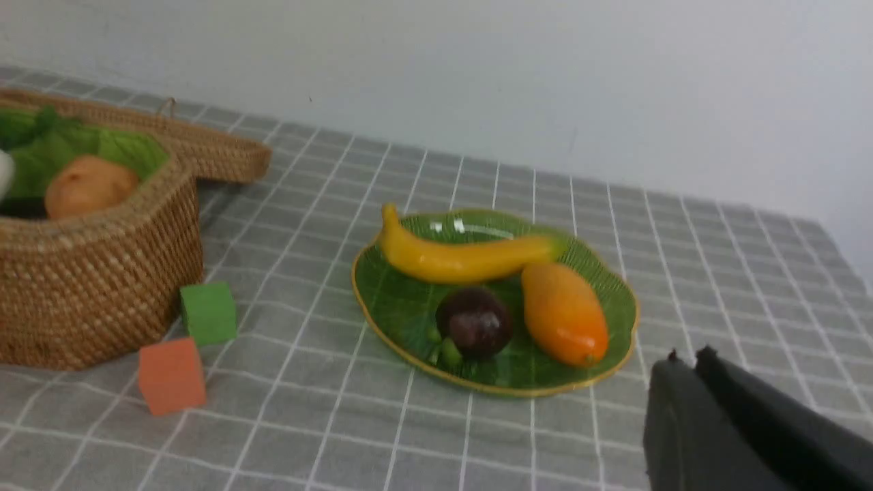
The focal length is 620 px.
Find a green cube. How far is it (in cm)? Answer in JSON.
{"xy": [207, 299], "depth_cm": 51.2}
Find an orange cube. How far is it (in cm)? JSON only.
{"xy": [171, 367], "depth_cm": 43.2}
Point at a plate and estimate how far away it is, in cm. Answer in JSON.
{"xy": [522, 374], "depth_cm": 52.0}
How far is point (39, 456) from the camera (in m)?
0.404
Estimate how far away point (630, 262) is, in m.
0.691
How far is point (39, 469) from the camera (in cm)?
39.6
